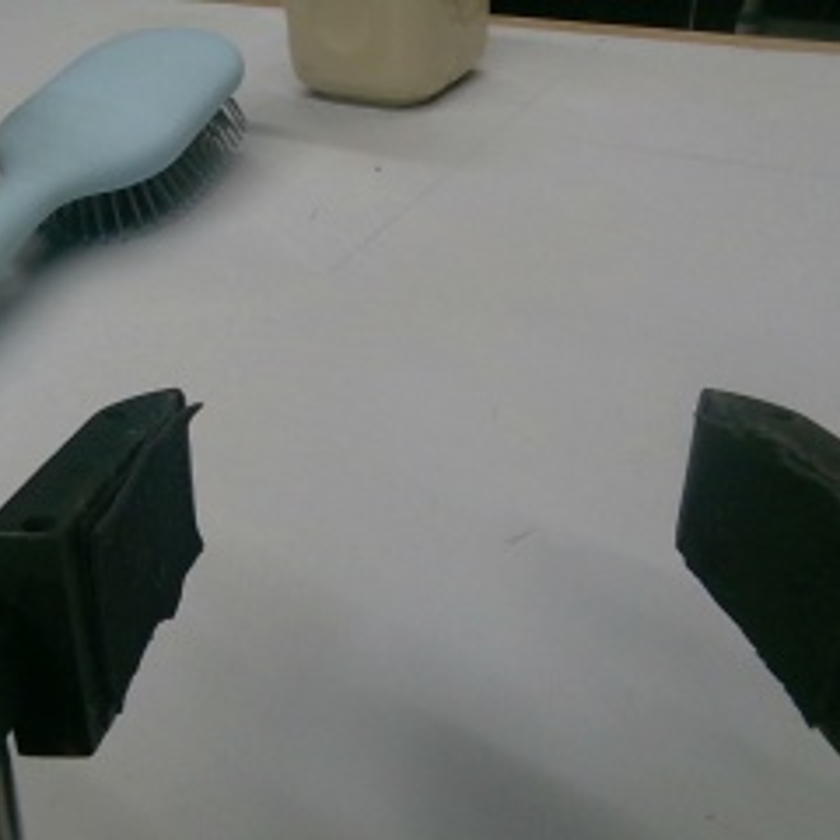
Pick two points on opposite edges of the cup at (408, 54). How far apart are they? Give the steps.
Actual span ≈ 9.0 cm
Edges: (292, 54), (481, 54)
Apparent span = 481 - 292 = 189 px
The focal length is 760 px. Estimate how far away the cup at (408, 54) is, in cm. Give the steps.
Distance = focal length * actual span / apparent span = 760 * 9.0 / 189 = 36.2 cm
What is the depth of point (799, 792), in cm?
11.8
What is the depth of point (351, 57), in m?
0.342
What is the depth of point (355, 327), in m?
0.221
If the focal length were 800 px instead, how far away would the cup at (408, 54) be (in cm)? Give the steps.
Distance = focal length * actual span / apparent span = 800 * 9.0 / 189 = 38.1 cm
